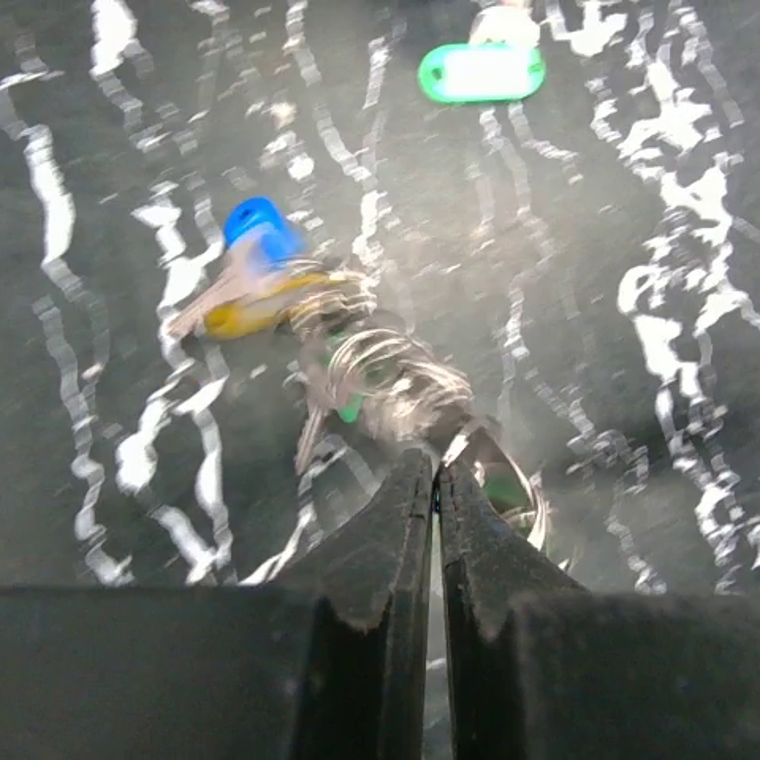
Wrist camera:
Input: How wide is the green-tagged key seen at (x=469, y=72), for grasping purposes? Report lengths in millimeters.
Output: About 23 mm
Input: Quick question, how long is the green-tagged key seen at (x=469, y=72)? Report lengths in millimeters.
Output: About 52 mm
